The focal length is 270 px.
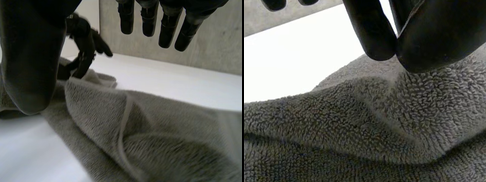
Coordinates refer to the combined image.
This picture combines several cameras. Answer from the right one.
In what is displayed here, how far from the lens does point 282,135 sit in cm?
15.1

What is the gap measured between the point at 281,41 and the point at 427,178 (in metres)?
0.463

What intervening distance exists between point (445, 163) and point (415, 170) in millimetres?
17

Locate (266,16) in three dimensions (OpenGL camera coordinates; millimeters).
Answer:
(-237, 181, -655)

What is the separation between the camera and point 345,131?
0.494 feet

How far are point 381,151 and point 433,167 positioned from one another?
1.17 inches

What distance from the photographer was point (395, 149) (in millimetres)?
146

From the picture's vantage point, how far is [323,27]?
56.3 cm

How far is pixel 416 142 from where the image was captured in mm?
144

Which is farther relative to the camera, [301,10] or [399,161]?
[301,10]

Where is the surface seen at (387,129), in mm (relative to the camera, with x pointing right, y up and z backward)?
(13, -22, -149)

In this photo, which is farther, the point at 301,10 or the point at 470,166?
the point at 301,10

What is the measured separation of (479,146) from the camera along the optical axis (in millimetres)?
149

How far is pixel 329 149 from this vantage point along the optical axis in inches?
5.91

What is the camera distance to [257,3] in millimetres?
635

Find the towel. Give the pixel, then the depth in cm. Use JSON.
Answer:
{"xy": [372, 152], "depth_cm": 14.6}

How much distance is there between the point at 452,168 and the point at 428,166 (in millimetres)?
13
